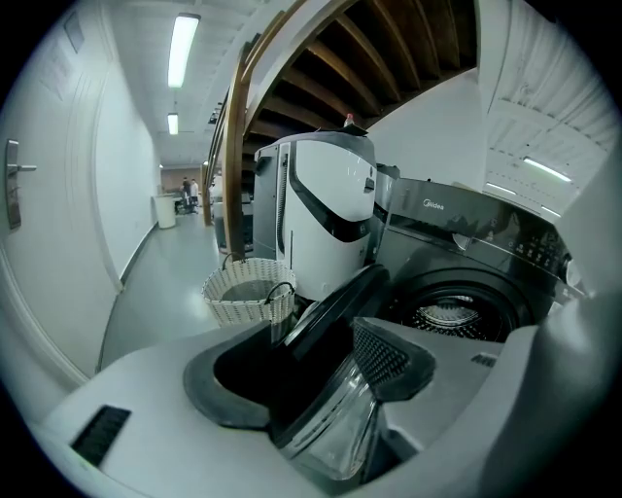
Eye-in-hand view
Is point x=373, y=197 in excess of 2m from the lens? no
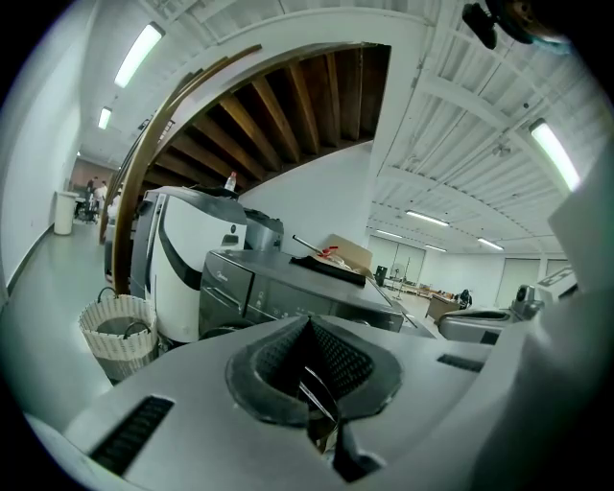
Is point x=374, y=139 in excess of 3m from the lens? no
